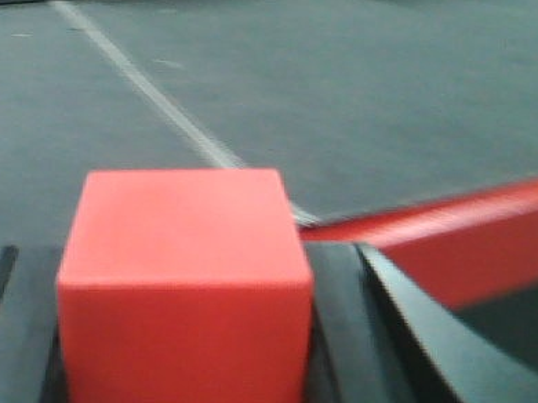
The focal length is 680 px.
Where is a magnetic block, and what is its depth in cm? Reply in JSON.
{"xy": [184, 313], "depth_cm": 8.6}
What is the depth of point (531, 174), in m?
0.689
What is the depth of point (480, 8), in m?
1.314
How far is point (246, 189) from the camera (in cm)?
10.5
